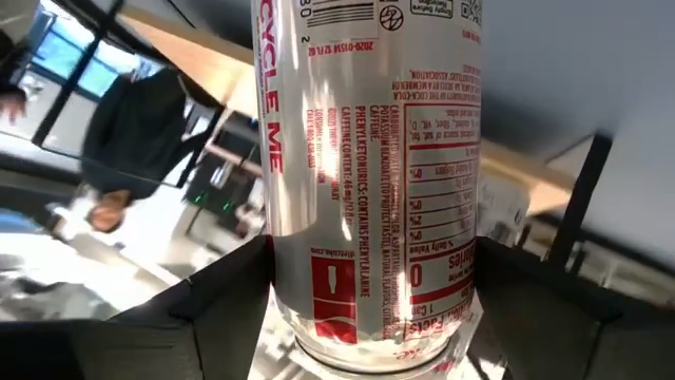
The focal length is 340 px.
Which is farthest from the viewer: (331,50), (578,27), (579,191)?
(579,191)

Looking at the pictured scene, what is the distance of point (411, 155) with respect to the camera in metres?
0.077

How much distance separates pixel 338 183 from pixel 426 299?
0.119ft

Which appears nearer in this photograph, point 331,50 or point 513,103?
point 331,50

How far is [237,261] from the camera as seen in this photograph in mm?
86

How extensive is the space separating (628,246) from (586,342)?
1.406ft

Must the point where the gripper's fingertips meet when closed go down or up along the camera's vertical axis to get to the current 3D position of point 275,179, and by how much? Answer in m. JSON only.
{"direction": "up", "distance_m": 0.023}

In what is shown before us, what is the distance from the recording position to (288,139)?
0.083 metres

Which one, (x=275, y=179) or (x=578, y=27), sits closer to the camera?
(x=275, y=179)

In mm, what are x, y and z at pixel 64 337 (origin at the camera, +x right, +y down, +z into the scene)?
(-29, 15, 36)

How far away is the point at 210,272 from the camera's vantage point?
0.078m

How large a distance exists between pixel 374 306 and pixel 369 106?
4.7 centimetres

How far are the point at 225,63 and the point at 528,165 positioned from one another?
0.267 m

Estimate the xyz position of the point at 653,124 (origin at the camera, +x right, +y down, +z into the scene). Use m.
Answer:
(0.179, -0.040, 0.193)

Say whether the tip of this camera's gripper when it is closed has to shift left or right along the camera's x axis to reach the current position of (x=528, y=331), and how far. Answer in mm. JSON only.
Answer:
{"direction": "right", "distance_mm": 33}

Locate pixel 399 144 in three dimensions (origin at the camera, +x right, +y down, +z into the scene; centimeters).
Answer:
(1.3, -1.1, 7.6)

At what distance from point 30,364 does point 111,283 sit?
7.886ft

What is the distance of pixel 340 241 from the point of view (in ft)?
0.265

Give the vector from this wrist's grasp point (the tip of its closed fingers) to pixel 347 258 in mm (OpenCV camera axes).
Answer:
(-8, -4, -29)

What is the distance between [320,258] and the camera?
8.3cm

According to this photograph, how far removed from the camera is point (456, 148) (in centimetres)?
8.1

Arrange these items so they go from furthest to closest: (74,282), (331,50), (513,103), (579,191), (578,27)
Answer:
(74,282) > (513,103) > (579,191) > (578,27) > (331,50)

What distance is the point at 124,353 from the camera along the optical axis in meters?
0.044

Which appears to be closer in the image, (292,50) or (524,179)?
(292,50)

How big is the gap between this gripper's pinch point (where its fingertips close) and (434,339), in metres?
0.032

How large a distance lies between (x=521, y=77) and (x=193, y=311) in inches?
8.87

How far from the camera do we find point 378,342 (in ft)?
0.275
